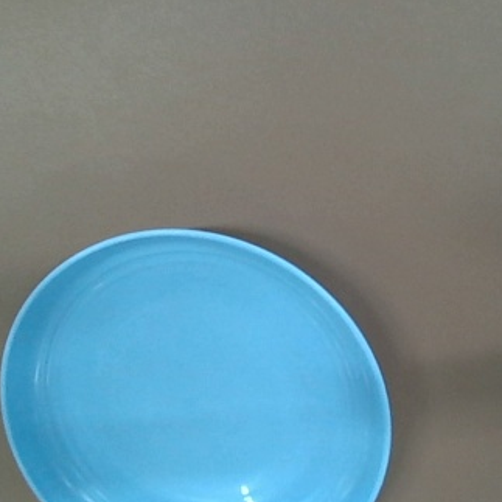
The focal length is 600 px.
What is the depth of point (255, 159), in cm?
27.9
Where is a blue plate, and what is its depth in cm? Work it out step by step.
Pixel: (196, 403)
Edge pixels: (16, 320), (373, 498)
Size in the image = √((373 − 16)² + (498 − 320)²) = 399 px
True size ≈ 20.0 cm
Distance from the camera = focal length × true size / size in the image = 600 × 20.0 / 399 = 30.1 cm
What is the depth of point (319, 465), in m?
0.314
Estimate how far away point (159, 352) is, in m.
0.311
